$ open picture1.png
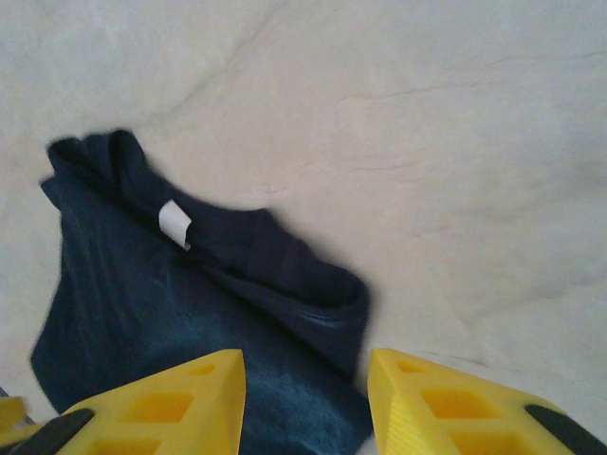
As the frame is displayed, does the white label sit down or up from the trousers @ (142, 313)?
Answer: up
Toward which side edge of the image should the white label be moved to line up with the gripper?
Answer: right
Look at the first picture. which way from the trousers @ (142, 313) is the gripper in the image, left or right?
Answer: right
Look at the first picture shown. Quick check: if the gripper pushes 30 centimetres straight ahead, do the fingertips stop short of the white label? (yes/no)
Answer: no
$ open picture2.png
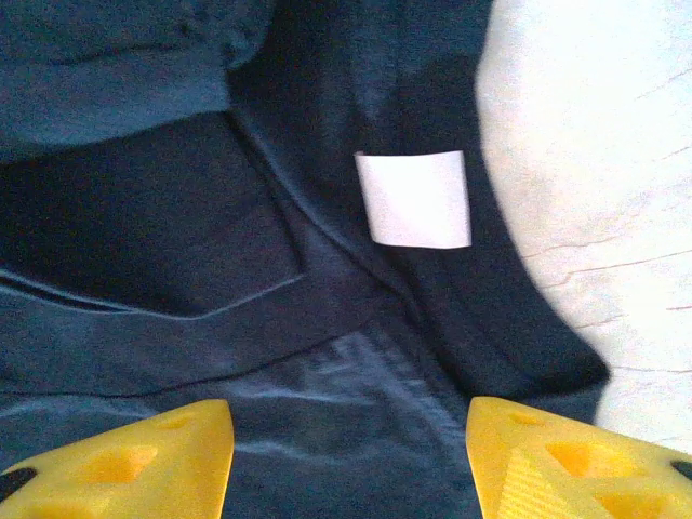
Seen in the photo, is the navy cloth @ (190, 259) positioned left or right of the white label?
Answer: left
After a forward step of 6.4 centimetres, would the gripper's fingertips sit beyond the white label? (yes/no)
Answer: yes
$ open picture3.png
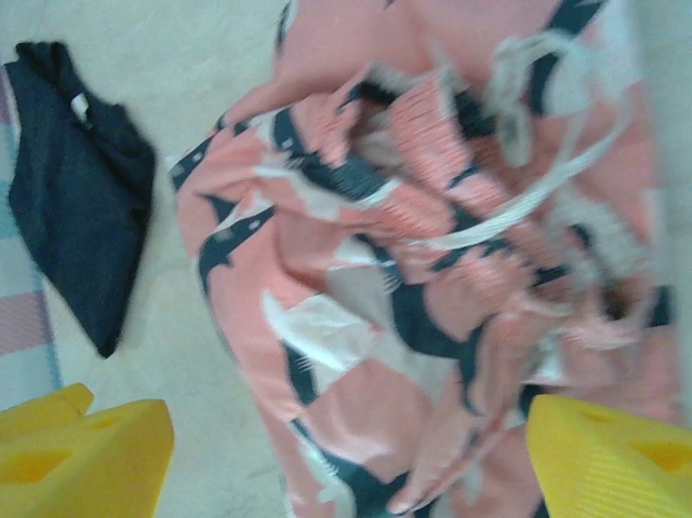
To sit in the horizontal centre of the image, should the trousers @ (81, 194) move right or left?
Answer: right
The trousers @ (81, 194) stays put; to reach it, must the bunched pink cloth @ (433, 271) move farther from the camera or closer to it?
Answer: farther
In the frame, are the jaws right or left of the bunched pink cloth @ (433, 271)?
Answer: left
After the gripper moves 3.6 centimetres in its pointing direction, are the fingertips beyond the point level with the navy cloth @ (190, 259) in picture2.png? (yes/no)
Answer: no
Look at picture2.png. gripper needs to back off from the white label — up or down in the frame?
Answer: down
